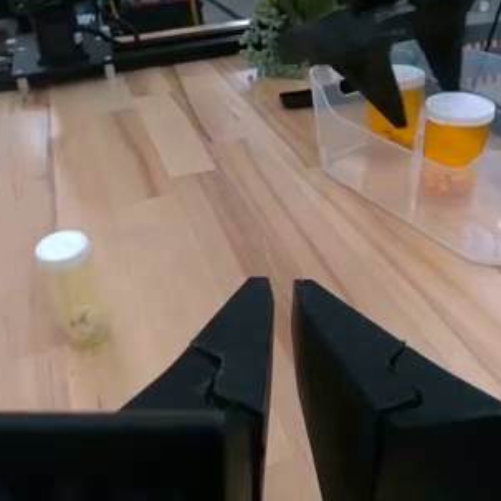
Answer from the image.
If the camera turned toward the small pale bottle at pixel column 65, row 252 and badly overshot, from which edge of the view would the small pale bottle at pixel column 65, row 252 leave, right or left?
right
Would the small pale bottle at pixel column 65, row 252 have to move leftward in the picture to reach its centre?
no
